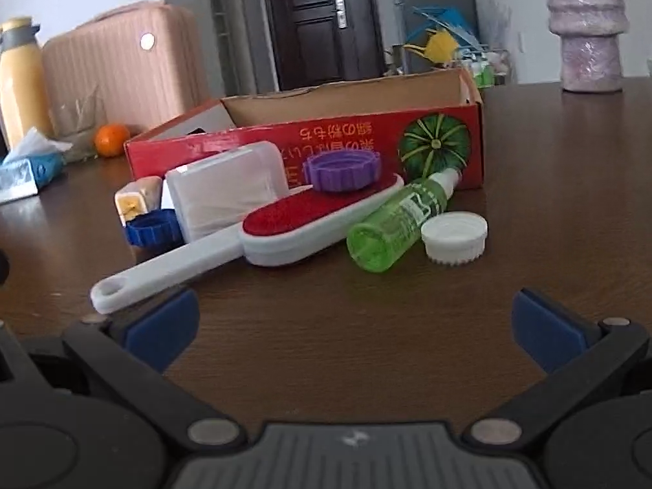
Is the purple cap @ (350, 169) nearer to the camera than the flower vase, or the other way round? The purple cap is nearer the lens.
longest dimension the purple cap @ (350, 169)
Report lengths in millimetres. 52mm end to end.
